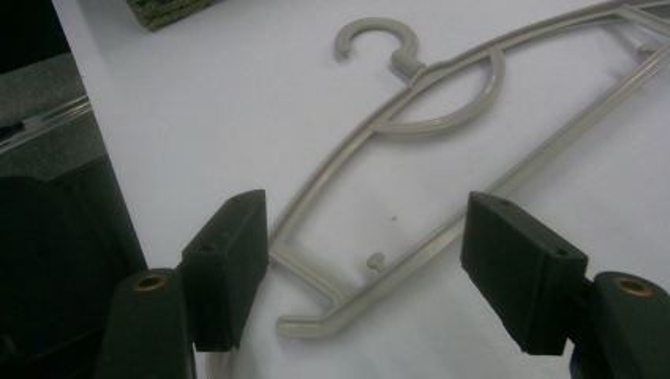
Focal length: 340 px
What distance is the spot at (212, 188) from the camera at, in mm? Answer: 226
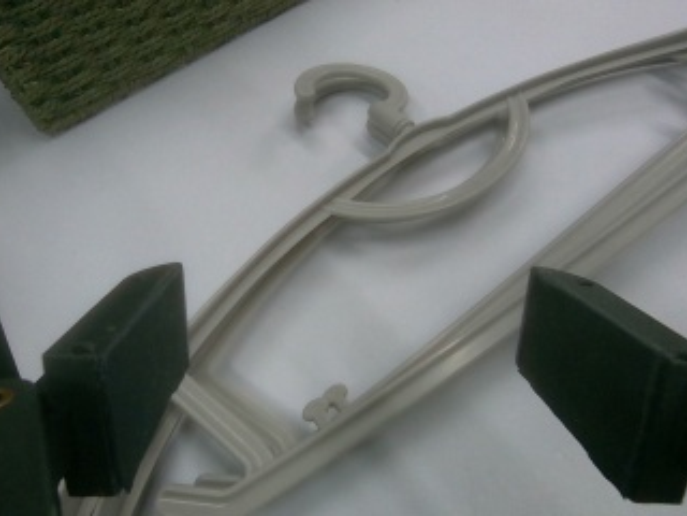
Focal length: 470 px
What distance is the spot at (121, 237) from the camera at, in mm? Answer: 248
